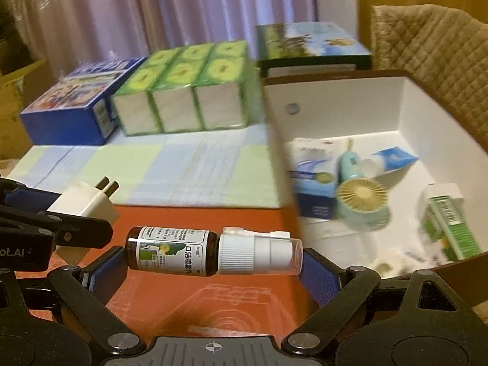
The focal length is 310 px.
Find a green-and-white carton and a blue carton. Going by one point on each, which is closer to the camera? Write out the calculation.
Green-and-white carton: at (221, 85), depth ≈ 50.3 cm
Blue carton: at (75, 113), depth ≈ 55.6 cm
Comparison: 50.3 < 55.6
Answer: green-and-white carton
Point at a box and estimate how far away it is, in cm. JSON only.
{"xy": [308, 46], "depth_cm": 49.4}
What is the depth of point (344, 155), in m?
0.40
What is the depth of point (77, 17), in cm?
149.3
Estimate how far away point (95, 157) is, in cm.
56.4
